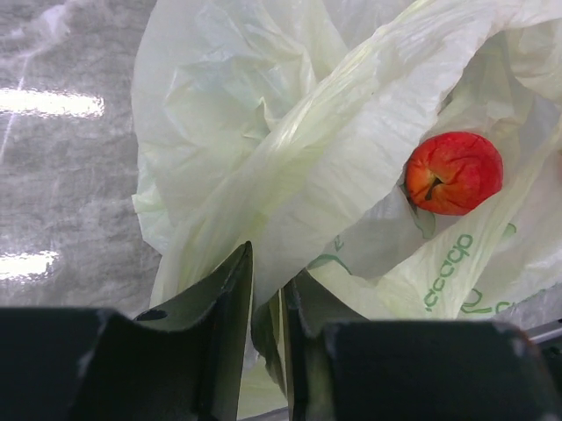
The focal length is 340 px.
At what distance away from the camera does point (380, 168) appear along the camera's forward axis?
115mm

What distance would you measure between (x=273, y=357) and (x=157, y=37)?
18.3 cm

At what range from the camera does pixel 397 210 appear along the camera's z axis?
0.859 feet

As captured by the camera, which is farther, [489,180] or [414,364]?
[489,180]

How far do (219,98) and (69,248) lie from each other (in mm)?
124

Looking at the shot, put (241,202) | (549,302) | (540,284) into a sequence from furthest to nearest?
(549,302)
(540,284)
(241,202)

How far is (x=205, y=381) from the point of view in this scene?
62mm

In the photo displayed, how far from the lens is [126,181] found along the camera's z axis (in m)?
0.200

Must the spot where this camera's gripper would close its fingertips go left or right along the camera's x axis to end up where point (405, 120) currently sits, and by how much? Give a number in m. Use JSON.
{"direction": "right", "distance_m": 0.049}

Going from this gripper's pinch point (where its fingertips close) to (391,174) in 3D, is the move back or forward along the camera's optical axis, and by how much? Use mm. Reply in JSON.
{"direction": "back", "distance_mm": 36}

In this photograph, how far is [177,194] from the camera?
0.206 m

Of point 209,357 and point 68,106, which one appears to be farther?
point 68,106

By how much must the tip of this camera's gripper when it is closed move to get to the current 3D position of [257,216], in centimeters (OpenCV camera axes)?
(-0.5, -1.6, 1.8)

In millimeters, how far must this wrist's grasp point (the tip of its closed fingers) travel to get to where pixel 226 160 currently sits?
81

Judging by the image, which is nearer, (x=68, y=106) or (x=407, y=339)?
(x=407, y=339)

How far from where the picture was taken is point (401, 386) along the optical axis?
30mm

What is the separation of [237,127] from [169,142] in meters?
0.042

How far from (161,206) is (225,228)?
0.206 ft

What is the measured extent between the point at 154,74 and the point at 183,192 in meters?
0.070

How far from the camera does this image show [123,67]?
0.192 metres

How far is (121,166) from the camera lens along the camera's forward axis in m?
0.198

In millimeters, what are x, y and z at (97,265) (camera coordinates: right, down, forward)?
(-107, 31, 200)

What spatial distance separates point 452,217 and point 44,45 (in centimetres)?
27.2

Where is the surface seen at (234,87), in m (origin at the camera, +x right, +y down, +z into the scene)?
(-0.028, -0.077, 0.211)

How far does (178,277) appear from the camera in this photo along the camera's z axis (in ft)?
0.537

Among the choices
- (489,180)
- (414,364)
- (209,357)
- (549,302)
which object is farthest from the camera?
(549,302)

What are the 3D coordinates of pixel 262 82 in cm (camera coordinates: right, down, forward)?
(-1.0, -8.1, 21.2)
